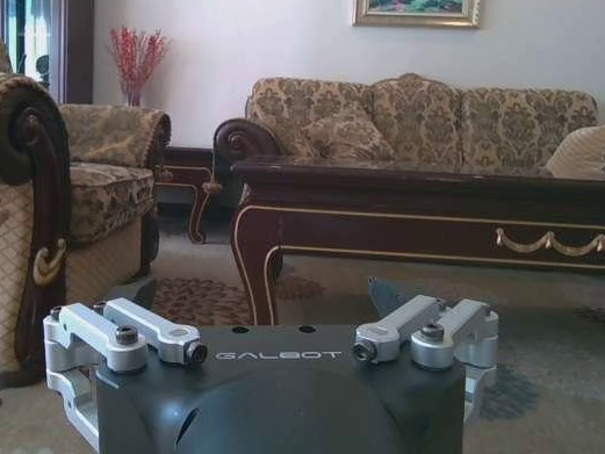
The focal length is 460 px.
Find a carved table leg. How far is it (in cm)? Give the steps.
Location: (254, 244)
Opposite edges: (238, 267), (280, 263)
Size in pixels = sqrt((280 - 238)**2 + (267 - 263)**2) = 42 px
Physical size ~ 10.5 cm
Distance = focal length * physical size / size in pixels = 460 * 10.5 / 42 = 115.0 cm
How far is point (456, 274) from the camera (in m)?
2.064
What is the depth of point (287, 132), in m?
2.408
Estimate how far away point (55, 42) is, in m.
2.869
